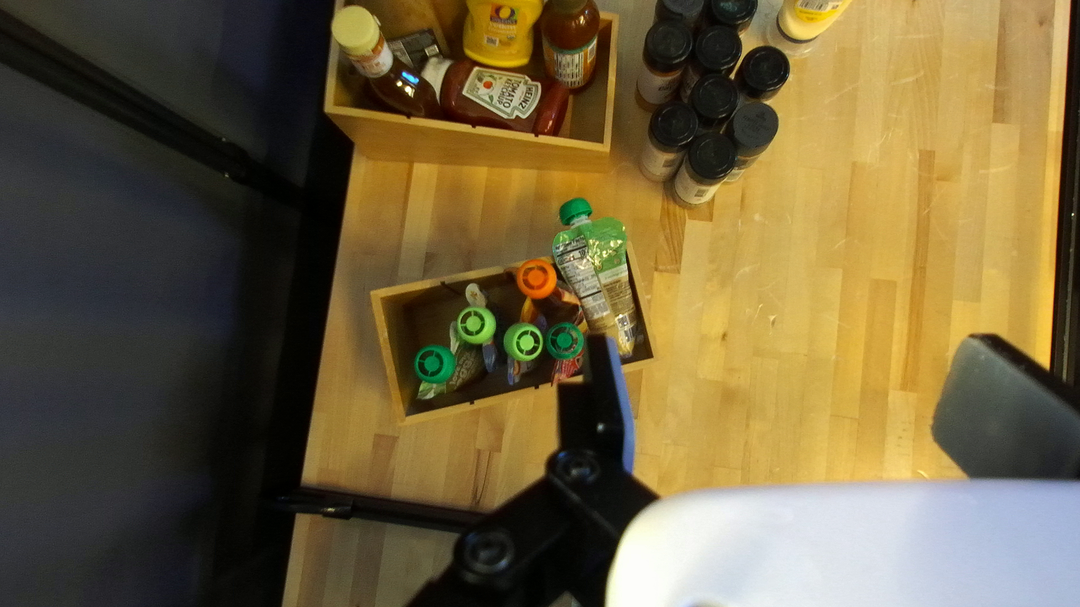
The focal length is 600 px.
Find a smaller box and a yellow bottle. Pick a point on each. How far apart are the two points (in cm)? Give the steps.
Smaller box: at (418, 323), depth ~ 64.5 cm
Yellow bottle: at (489, 41), depth ~ 58.9 cm
Offset across the image ~ 29.2 cm
Depth offset = 64.5 - 58.9 = 5.6 cm
Total distance = sqrt(offset across the image**2 + depth offset**2) = sqrt(29.2**2 + 5.6**2) = 29.7 cm
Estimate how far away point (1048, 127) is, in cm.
63.3
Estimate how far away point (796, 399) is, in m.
0.623
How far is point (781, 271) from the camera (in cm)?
63.8
